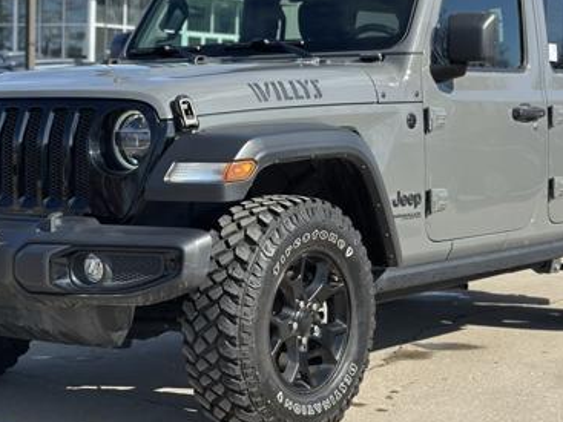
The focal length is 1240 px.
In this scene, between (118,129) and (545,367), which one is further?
(545,367)

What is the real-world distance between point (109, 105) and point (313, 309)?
1.16 metres

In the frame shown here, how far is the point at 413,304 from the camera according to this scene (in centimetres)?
836

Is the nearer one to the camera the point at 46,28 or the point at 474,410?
the point at 474,410

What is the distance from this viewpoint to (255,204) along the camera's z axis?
479 centimetres

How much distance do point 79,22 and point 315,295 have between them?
44138 mm

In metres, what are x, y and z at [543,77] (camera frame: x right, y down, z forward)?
(1.36, -0.69, 6.48)

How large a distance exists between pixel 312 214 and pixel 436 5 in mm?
1430

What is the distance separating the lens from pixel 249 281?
4617 mm

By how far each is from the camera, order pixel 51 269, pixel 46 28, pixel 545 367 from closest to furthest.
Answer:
pixel 51 269 → pixel 545 367 → pixel 46 28

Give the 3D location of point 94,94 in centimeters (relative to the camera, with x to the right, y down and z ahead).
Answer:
(-72, -45, 475)

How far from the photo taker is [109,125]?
4738 millimetres

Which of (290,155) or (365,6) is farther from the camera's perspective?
(365,6)

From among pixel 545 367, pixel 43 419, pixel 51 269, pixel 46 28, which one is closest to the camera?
pixel 51 269

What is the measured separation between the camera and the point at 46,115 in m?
4.87

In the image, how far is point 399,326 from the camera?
299 inches

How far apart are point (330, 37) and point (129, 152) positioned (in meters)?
1.48

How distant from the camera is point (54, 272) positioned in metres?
4.46

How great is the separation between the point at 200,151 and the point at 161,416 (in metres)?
1.46

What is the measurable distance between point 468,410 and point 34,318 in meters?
1.99

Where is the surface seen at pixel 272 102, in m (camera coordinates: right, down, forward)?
(-0.04, -0.43, 4.91)

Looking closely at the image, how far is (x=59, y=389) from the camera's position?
19.6 feet

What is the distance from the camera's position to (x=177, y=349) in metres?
6.97
